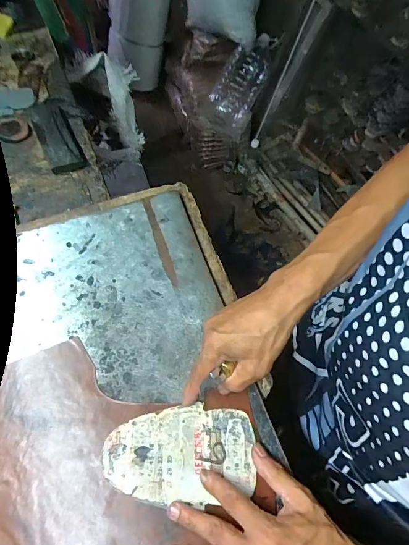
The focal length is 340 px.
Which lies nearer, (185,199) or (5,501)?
(5,501)

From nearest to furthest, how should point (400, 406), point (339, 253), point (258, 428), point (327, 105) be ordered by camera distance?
point (400, 406), point (339, 253), point (258, 428), point (327, 105)

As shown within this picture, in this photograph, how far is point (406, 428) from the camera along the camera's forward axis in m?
0.252

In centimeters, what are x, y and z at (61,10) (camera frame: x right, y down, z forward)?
(-32.9, -60.4, 79.2)

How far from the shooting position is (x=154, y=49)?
1.763m

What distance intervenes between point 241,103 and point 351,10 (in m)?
0.526

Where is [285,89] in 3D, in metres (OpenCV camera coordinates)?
(0.364, -0.824, 1.551)

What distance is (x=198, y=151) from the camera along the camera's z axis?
163.5 centimetres

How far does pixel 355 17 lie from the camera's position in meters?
1.237

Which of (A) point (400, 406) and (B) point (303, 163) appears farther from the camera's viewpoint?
(B) point (303, 163)

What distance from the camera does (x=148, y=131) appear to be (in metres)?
1.748

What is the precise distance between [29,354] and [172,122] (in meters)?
1.611

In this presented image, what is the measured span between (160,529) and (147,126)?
5.688 ft

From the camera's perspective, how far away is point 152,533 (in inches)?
12.79

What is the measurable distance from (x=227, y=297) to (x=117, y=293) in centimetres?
13.8

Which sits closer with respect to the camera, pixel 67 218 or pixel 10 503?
pixel 10 503

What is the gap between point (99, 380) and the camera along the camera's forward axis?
1.263 ft

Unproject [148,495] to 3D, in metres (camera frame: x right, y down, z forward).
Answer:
(-0.055, 0.219, 0.337)

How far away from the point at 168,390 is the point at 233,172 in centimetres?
144.9

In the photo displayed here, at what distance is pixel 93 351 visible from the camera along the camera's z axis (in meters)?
0.397

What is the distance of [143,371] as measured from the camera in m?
0.392

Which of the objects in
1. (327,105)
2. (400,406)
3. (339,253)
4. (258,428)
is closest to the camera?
(400,406)

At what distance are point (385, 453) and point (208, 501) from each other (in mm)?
172
